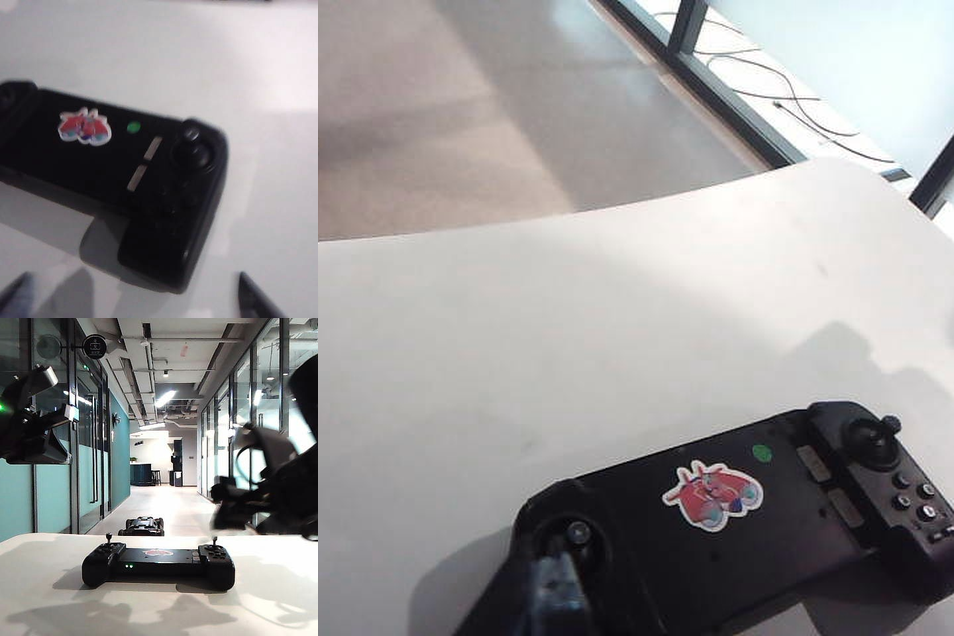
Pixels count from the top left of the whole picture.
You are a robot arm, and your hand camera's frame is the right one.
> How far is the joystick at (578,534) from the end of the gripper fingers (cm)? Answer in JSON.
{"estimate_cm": 16.7}
